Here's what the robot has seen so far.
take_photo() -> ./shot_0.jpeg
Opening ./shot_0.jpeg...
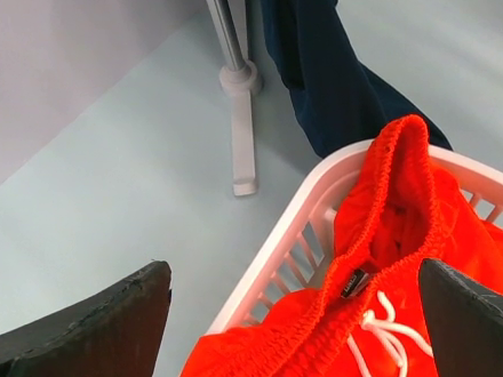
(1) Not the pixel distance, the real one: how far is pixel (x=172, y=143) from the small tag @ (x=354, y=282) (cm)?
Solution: About 36.8 cm.
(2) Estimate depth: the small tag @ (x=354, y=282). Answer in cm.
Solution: About 37.0 cm.
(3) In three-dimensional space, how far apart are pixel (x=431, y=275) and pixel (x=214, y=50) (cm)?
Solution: About 62.9 cm.
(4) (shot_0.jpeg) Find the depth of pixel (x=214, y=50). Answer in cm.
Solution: About 70.3 cm.
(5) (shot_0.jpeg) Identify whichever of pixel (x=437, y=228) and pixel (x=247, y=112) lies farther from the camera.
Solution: Pixel (x=247, y=112).
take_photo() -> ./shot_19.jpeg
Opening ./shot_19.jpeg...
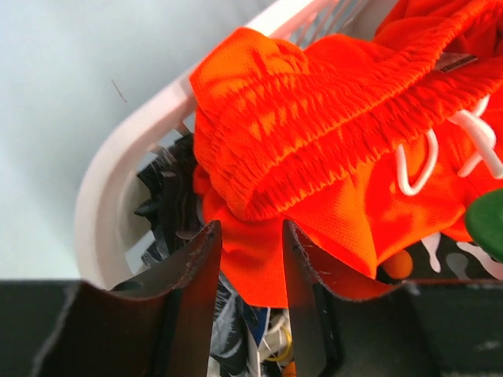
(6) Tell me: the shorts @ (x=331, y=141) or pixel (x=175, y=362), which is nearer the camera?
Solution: Pixel (x=175, y=362).
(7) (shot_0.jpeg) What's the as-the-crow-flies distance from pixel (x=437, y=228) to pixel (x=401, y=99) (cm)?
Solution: About 33.1 cm.
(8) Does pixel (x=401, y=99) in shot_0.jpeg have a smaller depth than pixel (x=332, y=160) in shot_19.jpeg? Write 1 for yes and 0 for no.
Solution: 0
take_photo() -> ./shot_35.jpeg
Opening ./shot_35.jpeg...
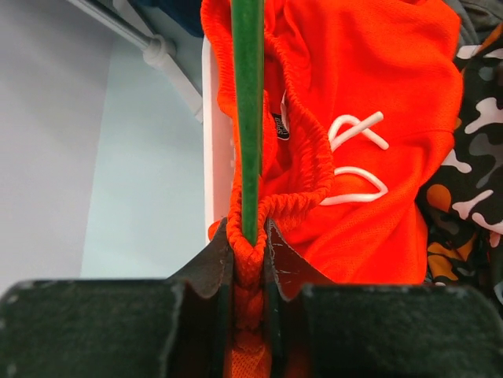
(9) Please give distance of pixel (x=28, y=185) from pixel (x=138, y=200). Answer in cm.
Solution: About 18.7 cm.
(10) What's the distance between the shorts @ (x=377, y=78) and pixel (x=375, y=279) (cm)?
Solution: About 15.4 cm.
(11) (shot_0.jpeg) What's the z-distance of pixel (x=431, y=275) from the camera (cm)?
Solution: About 13.1 cm.
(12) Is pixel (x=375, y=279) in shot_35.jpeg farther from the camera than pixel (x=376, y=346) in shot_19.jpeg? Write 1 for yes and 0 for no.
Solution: 1
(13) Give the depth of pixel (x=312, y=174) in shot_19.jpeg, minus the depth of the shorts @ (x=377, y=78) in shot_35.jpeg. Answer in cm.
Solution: -8.2 cm.
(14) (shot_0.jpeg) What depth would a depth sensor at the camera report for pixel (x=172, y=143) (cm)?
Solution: About 64.7 cm.
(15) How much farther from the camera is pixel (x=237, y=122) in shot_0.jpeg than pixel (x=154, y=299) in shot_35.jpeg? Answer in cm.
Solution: 58.1 cm.
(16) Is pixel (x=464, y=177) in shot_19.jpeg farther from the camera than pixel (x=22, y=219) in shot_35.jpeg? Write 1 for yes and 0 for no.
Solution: 0
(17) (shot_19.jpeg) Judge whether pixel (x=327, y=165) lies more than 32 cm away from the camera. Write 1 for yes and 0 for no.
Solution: 0
